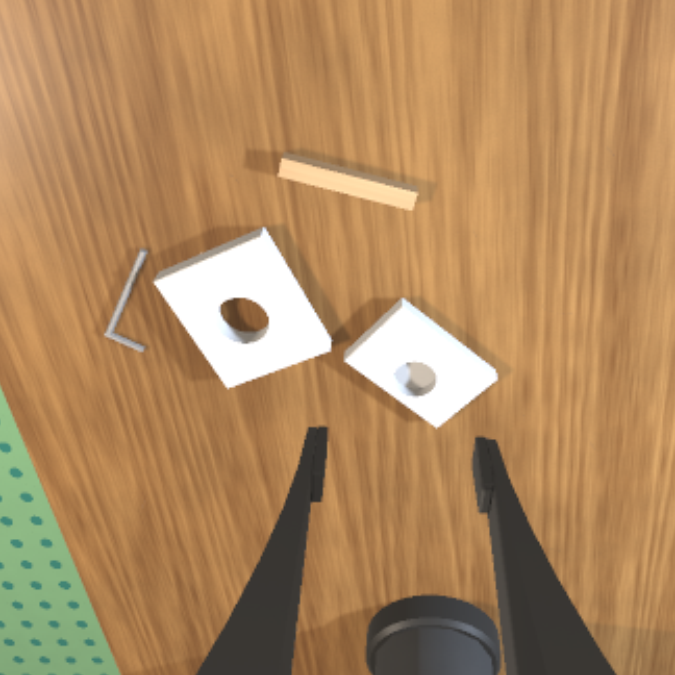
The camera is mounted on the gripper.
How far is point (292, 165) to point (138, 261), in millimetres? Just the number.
98
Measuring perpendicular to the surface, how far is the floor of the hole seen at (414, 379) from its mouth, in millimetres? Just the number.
7
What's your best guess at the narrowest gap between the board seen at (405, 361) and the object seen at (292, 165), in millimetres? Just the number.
52
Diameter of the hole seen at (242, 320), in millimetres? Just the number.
28
